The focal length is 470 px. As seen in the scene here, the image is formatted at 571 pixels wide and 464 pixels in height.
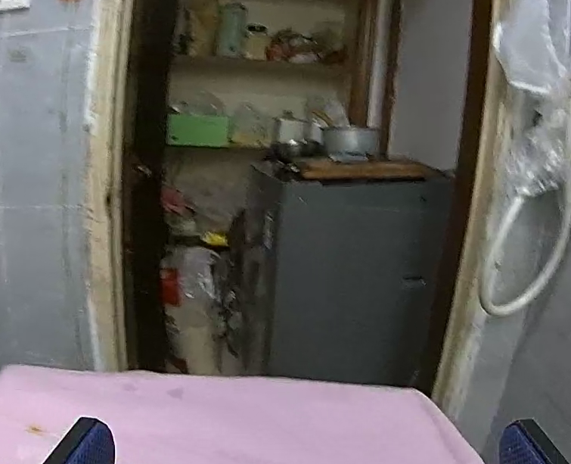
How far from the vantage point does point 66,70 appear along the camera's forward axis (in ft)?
2.165

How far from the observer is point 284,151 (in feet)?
4.793

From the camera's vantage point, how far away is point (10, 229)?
0.699 meters

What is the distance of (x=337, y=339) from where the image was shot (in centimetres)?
123.1

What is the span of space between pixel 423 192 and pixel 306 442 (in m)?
0.925

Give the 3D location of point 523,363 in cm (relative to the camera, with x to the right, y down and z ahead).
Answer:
(49.0, 26.0, 84.1)

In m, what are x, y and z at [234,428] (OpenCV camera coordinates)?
(-0.048, 0.177, 0.396)

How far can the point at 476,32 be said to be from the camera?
32.70 inches

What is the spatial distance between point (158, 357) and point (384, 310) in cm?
87.2

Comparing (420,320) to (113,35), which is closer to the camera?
(113,35)

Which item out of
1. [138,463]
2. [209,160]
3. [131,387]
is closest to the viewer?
[138,463]

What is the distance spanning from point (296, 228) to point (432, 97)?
0.680 metres

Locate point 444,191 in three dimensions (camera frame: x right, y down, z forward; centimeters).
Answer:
(42.7, -11.7, 121.1)

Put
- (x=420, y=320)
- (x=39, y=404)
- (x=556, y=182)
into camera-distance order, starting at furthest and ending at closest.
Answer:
(x=420, y=320), (x=556, y=182), (x=39, y=404)

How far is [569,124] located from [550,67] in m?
0.125

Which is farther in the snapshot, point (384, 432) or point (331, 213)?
point (331, 213)

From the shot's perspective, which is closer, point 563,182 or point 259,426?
point 259,426

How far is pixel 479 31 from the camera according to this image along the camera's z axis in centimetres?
82.1

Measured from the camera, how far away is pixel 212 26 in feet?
6.034

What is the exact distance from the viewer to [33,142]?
676mm

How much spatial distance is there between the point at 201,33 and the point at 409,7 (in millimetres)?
846

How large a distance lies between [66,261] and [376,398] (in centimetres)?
55.8

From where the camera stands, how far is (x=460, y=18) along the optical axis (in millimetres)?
1210
